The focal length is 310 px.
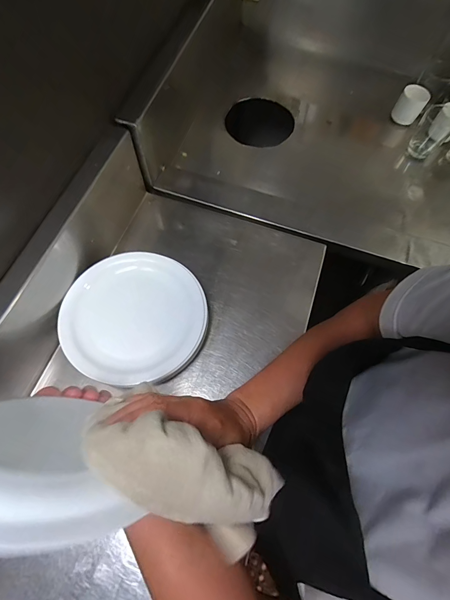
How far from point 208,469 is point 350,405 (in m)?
0.191

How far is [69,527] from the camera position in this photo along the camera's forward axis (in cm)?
19.6

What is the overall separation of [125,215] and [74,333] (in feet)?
1.073

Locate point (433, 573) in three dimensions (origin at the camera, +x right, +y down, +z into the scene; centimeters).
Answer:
(12.1, 15.8, 17.9)

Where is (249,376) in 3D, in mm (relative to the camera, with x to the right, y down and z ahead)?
(42, 130, 527)

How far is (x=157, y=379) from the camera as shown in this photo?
18.38 inches

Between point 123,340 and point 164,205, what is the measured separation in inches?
12.65

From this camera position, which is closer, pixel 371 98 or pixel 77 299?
pixel 77 299

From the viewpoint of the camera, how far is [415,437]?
0.777 feet

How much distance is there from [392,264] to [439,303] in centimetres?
39.6

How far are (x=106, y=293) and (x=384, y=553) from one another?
0.467m

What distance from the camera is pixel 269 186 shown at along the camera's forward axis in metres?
0.743

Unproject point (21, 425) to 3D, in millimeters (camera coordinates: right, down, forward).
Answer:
(-181, 112, 276)

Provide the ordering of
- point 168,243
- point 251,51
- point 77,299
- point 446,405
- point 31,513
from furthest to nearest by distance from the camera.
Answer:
point 251,51 → point 168,243 → point 77,299 → point 446,405 → point 31,513

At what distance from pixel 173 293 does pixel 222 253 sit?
15.0cm

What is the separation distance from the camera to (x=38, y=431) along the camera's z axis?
0.272m

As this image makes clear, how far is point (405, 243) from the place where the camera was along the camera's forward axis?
635mm

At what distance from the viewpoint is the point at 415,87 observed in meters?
0.757

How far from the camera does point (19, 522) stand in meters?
0.187

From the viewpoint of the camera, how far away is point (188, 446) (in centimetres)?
21.4

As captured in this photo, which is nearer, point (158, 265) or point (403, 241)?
point (158, 265)

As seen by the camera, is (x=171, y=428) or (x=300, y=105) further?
(x=300, y=105)

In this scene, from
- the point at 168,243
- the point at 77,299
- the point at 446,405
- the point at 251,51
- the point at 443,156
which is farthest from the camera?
the point at 251,51
